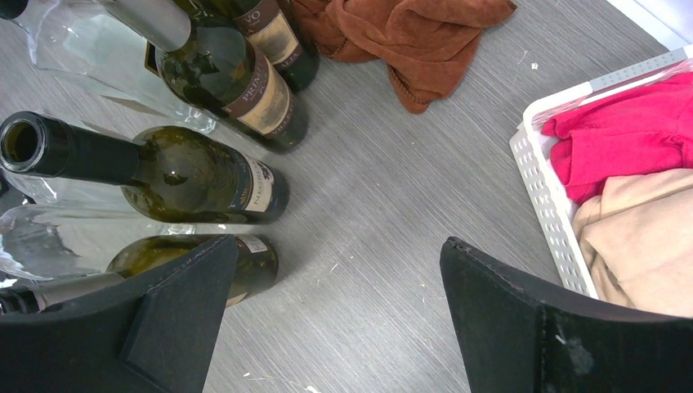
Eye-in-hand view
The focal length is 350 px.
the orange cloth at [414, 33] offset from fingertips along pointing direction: 31.0cm
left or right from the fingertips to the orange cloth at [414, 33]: Right
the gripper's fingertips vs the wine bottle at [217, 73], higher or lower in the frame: Lower
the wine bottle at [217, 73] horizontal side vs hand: Left
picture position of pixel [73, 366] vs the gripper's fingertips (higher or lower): Lower
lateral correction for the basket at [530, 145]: Right
